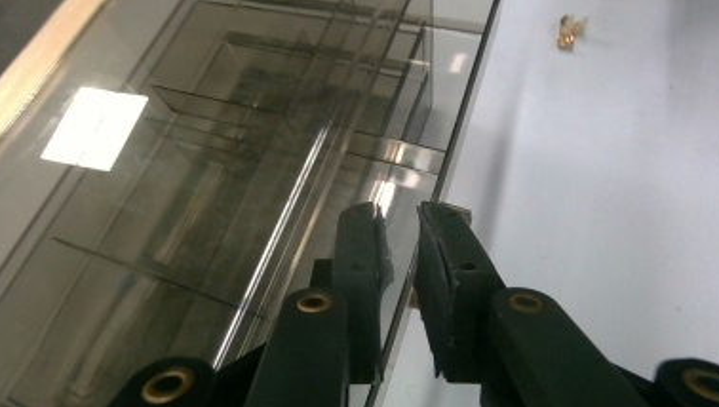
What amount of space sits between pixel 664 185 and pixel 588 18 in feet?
0.40

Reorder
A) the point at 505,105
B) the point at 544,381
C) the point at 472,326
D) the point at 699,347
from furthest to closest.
1. the point at 505,105
2. the point at 699,347
3. the point at 472,326
4. the point at 544,381

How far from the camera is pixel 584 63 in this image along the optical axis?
25.5cm

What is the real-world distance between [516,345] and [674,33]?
29.0 cm

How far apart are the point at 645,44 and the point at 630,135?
69 millimetres

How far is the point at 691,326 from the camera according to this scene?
19.1 cm

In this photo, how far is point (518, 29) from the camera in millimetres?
272

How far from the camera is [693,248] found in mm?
205

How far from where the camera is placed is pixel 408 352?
0.20 meters

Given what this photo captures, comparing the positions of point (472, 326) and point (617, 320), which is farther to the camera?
point (617, 320)

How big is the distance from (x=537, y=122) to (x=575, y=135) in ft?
0.07

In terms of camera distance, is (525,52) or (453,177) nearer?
(453,177)

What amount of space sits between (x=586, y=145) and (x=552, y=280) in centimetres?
8.3

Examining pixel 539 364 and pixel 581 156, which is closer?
pixel 539 364

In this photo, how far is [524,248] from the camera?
0.21m

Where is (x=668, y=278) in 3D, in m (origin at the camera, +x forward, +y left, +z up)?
(0.201, -0.152, -0.037)

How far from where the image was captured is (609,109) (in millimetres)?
241

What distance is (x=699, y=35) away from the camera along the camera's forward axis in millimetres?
254

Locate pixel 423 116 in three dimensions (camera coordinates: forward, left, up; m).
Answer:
(0.247, -0.038, 0.051)

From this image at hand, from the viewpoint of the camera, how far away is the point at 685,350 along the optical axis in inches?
7.39

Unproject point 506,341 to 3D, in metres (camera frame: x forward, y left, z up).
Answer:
(0.063, -0.023, -0.021)

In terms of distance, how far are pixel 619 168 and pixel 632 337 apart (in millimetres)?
90

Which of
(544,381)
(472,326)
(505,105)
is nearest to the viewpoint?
(544,381)
